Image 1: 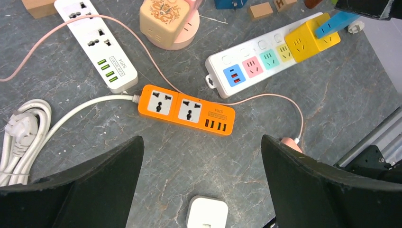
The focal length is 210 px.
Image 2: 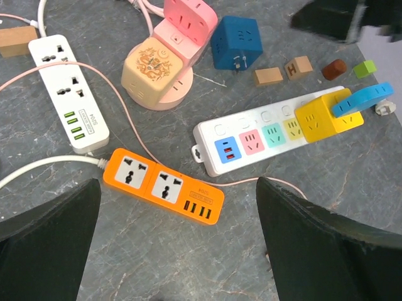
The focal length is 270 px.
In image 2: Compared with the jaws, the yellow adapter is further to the right in the image.
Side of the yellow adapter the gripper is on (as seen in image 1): left
